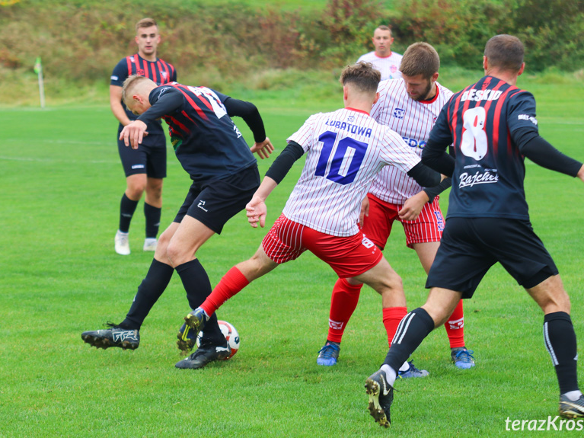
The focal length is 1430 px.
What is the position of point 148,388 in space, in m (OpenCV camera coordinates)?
(-0.88, 1.03, 8.76)

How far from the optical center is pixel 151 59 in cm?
1695

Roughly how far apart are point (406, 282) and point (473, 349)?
390 centimetres

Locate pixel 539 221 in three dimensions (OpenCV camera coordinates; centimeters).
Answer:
(347, 3, 2002)

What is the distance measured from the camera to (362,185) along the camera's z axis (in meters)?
8.90

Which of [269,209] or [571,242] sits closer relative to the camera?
[571,242]

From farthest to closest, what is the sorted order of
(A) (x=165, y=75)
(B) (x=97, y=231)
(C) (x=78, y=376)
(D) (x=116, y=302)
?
(B) (x=97, y=231), (A) (x=165, y=75), (D) (x=116, y=302), (C) (x=78, y=376)

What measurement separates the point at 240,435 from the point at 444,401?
150 centimetres

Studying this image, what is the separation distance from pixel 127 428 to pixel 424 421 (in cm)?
156

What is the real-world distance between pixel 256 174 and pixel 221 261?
583 cm

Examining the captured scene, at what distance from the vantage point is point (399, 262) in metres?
15.9

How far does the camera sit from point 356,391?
28.3 ft

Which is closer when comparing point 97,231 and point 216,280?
point 216,280

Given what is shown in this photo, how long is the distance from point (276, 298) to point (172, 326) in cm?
176

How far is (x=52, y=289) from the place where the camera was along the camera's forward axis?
1406cm

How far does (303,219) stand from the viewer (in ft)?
28.9

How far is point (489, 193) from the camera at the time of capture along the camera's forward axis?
759 cm

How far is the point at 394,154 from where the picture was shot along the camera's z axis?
8.69 meters

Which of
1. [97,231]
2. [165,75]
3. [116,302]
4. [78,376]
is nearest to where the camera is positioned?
[78,376]

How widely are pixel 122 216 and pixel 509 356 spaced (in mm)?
8226

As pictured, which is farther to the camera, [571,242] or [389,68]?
[389,68]

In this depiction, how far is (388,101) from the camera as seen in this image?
10143mm

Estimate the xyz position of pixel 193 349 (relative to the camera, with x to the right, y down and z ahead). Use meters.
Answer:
(-0.70, 0.92, 10.11)
